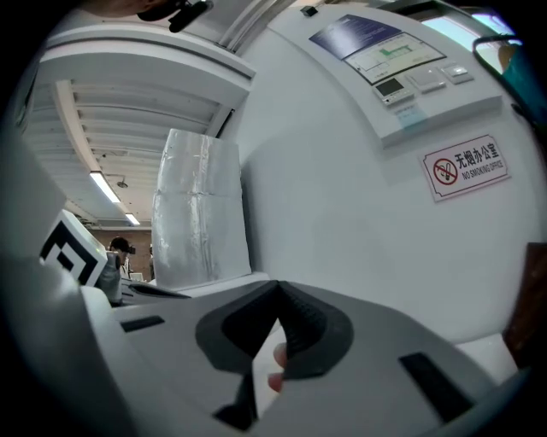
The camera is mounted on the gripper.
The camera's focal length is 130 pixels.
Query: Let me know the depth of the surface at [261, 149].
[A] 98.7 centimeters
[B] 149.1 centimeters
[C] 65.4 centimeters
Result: C
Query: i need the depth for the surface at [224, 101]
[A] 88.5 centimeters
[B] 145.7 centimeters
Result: A
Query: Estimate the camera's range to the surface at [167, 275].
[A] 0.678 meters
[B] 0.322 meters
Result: B
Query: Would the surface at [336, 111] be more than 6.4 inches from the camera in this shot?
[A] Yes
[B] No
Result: A
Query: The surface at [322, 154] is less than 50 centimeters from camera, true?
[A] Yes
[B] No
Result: A
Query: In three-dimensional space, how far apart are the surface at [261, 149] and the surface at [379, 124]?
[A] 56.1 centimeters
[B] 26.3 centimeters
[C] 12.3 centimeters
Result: A
